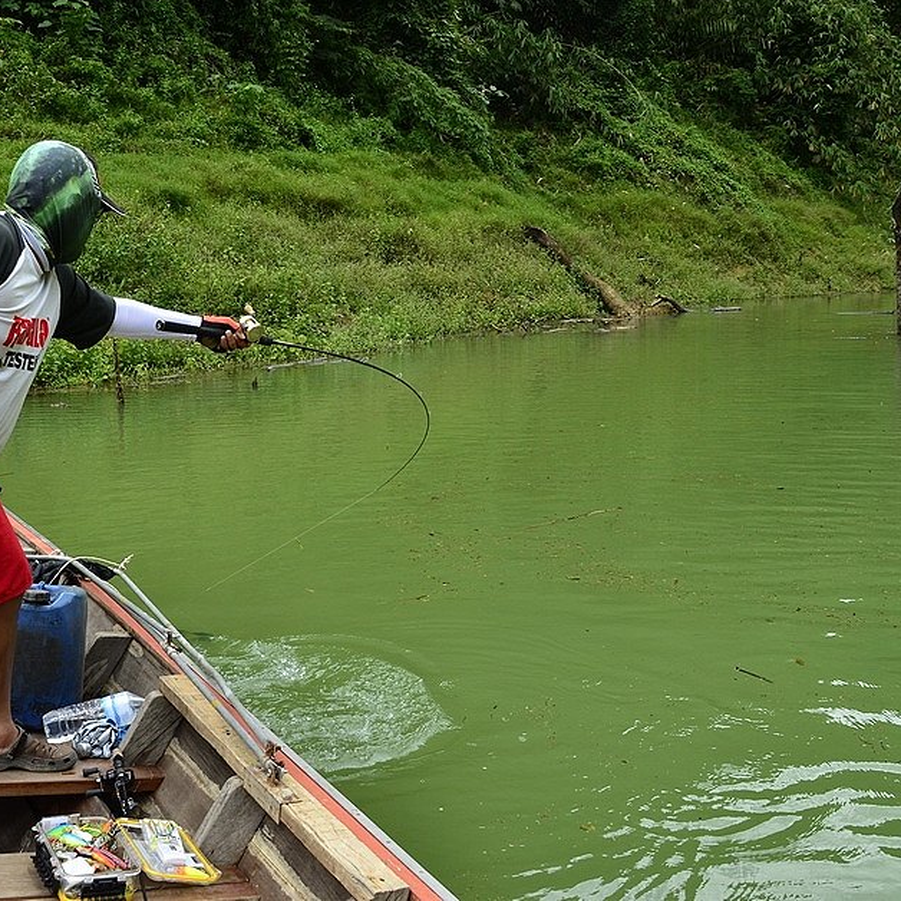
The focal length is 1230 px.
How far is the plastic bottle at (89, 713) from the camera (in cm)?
356.2
